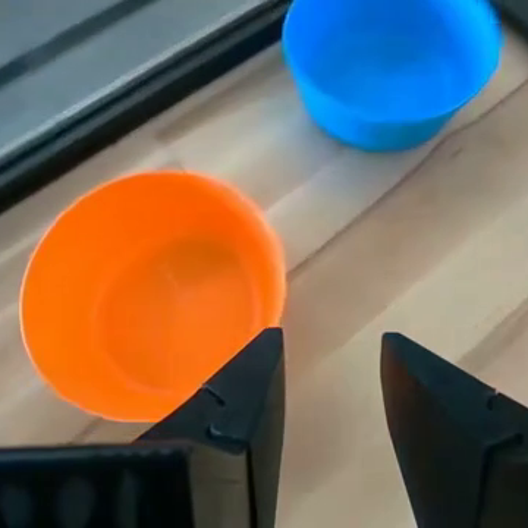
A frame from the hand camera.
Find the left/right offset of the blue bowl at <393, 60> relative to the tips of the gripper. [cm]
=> right 5.5
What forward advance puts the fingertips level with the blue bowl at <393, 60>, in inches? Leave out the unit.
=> 9.7
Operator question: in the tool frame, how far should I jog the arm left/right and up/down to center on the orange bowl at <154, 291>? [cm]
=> left 8.7 and down 4.5
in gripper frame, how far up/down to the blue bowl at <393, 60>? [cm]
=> up 7.8
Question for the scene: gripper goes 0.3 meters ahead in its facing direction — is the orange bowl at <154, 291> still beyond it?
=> No
